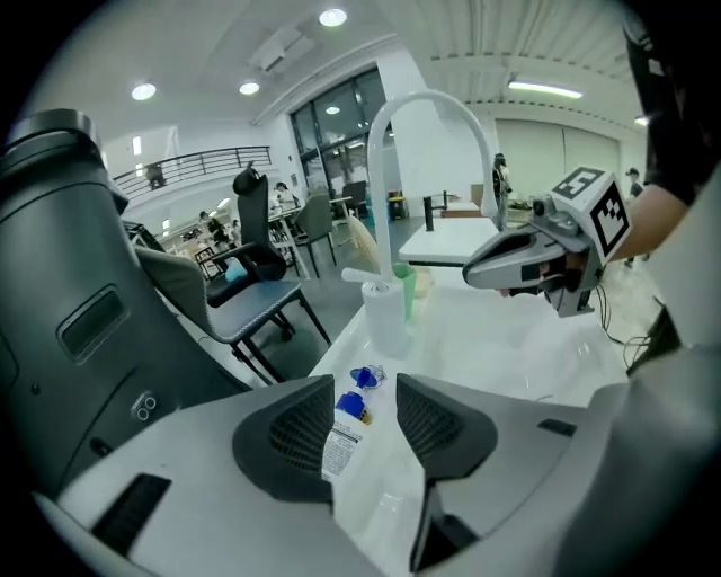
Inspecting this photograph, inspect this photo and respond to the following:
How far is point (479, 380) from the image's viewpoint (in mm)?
186

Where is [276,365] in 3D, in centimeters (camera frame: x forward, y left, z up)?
(90.1, 51.3, -44.3)

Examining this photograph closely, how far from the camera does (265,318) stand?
1.845 ft

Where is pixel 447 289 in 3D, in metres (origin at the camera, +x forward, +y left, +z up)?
(0.362, -0.192, 0.005)

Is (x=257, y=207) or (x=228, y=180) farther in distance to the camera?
(x=228, y=180)

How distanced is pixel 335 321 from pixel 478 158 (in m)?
4.30

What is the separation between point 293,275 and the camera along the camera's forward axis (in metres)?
2.08

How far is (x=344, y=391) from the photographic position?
21.1 cm

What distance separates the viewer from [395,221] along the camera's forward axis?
394.9 cm

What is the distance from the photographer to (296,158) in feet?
15.79

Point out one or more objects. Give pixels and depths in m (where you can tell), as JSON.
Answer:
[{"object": "white pump dispenser", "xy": [383, 311], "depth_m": 0.213}, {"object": "bottle", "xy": [341, 438]}]

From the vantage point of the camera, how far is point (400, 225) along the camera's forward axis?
3.46 m

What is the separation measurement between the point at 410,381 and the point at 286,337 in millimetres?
1146

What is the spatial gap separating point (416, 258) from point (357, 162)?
5249 millimetres

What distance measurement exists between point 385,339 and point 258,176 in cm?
128.2

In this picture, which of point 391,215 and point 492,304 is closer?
point 492,304

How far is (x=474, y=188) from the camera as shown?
3.03 meters
